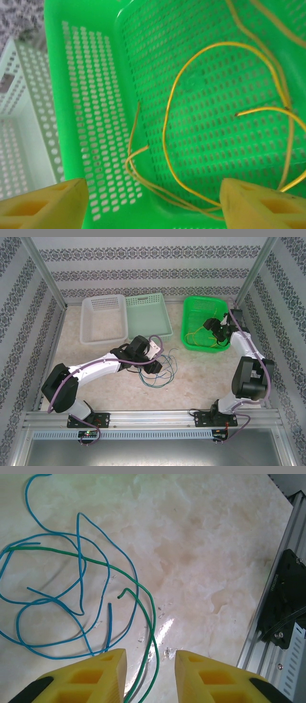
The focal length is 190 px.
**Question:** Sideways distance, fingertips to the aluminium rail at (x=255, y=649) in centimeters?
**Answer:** right 16 centimeters

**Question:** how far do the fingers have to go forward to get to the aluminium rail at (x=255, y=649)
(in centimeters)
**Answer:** roughly 15 centimeters

